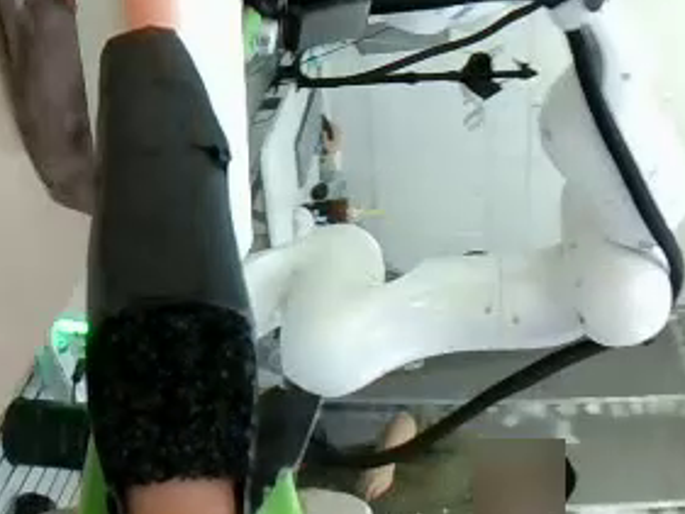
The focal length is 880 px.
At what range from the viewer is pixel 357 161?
13.564ft

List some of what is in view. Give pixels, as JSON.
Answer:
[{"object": "lint roller", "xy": [149, 18]}]

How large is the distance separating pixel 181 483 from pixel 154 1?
0.315ft

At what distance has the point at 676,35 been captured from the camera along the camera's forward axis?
12.325ft

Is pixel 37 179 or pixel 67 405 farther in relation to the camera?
pixel 67 405

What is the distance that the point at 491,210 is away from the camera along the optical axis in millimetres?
4189

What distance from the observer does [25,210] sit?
67.2 centimetres

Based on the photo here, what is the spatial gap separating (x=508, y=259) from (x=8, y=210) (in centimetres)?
56.7

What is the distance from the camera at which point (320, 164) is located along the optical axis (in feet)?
9.13

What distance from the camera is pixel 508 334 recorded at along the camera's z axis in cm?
96.1

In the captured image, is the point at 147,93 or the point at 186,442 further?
the point at 147,93

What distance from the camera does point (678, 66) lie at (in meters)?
3.83

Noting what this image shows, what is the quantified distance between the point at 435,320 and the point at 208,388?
86.1 centimetres

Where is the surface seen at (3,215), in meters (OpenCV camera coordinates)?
(-0.258, -0.031, 0.635)

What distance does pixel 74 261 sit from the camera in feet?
2.54

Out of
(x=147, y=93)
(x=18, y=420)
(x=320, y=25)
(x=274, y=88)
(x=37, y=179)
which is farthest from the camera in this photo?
(x=274, y=88)

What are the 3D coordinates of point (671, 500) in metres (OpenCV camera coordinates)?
(1.421, 1.024, 3.488)

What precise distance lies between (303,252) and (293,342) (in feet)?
0.45
